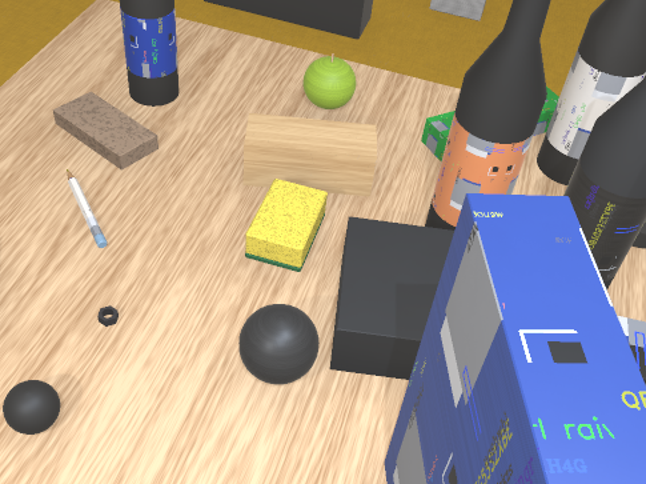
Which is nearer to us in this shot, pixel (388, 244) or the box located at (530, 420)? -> the box located at (530, 420)
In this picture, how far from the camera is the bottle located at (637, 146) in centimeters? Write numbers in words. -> sixty-three centimetres
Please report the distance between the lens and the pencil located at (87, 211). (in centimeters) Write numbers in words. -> seventy-eight centimetres
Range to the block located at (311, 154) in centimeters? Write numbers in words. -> eighty-two centimetres
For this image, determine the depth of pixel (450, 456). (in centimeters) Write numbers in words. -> forty-three centimetres
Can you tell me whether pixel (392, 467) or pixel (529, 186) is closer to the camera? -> pixel (392, 467)
